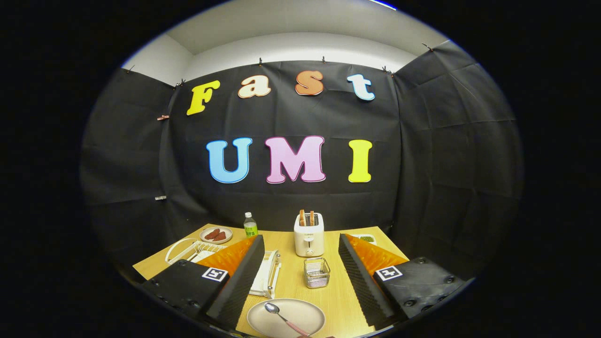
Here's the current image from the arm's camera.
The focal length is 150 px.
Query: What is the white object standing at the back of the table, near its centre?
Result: It is a toaster.
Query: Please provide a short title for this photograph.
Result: A Robotic Gripper Facing a Breakfast Table Beneath Colourful "Fast UMI" Lettering.
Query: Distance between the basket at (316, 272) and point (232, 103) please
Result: 119.7 cm.
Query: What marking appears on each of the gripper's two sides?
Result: Each side bears a square black-and-white fiducial marker.
